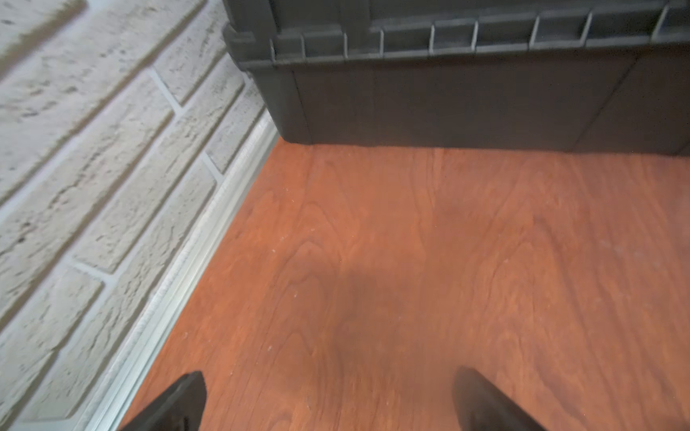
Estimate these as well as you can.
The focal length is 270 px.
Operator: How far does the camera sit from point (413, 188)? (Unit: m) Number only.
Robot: 0.265
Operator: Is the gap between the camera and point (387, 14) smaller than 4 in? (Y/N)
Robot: N
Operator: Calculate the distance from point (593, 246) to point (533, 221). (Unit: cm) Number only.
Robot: 4.0
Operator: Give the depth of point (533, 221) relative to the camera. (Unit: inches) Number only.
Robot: 9.0
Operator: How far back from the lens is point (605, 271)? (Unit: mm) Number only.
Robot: 201
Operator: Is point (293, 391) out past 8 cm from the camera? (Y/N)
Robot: Y
